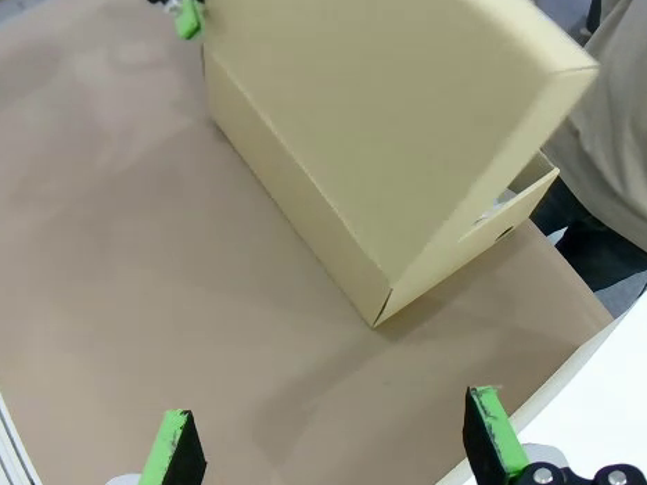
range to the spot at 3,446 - 51.8 cm
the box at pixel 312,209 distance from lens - 45.4 cm
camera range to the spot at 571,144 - 67.0 cm
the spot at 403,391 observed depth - 45.1 cm
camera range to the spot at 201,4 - 44.0 cm
